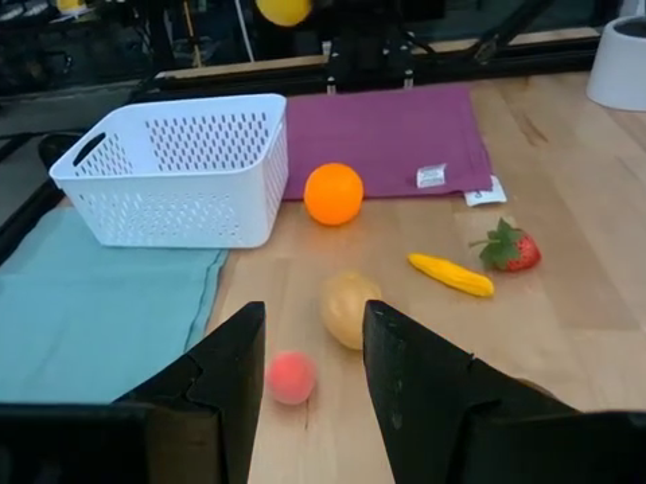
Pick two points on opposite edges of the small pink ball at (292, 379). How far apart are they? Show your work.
Real span ≈ 3.1 cm
Edge pixels: (292, 351), (292, 405)
Span in the image = 405 - 351 = 54 px
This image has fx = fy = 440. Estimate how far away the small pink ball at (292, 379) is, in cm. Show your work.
Distance from the camera = focal length × real span / span in the image = 440 × 3.1 / 54 = 25.3 cm
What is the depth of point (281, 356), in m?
0.262
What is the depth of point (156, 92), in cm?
70.1
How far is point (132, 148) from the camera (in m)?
0.478
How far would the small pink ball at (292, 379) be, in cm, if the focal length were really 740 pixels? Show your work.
Distance from the camera = focal length × real span / span in the image = 740 × 3.1 / 54 = 42.5 cm
